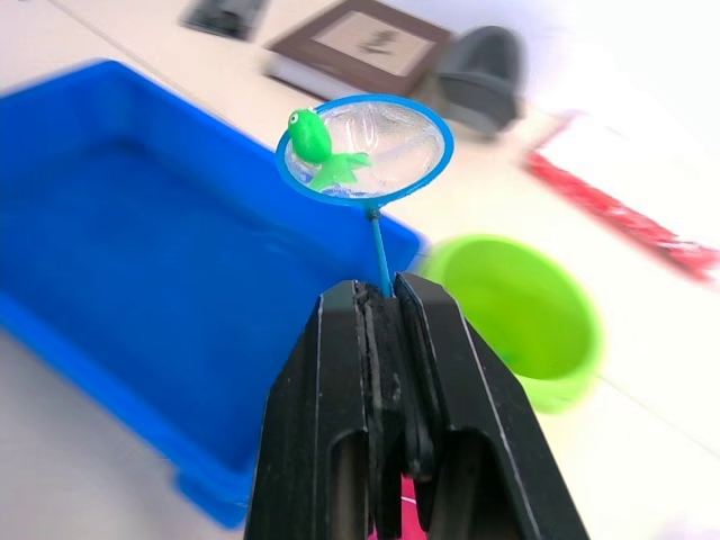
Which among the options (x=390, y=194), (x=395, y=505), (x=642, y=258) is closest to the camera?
(x=395, y=505)

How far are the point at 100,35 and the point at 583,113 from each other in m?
0.625

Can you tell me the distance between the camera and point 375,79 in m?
0.503

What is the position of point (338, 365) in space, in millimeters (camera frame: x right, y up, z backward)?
(-3, -14, -62)

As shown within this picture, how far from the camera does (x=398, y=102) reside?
0.199 m

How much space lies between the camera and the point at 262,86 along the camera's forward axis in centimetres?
50.5

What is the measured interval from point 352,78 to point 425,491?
1.635ft

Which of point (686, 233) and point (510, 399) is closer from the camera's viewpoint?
point (510, 399)

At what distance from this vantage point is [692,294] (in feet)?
1.473

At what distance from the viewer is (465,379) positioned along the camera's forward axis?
0.201 ft

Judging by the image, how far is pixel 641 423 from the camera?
333mm

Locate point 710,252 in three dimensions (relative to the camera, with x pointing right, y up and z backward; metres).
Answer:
(0.374, 0.015, -0.463)

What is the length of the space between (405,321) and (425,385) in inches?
0.56

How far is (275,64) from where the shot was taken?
1.674ft

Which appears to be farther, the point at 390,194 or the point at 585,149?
the point at 585,149

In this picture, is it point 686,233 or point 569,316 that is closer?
point 569,316

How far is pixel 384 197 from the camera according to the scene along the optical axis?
17.5 cm

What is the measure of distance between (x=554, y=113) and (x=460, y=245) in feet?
1.574

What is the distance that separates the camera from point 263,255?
1.084ft

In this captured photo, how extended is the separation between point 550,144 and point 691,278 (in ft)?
0.699

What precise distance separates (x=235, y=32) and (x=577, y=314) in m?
0.532

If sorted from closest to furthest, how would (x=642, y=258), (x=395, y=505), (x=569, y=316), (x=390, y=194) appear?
(x=395, y=505)
(x=390, y=194)
(x=569, y=316)
(x=642, y=258)

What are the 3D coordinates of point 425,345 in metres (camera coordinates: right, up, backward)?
(0.010, -0.012, -0.066)
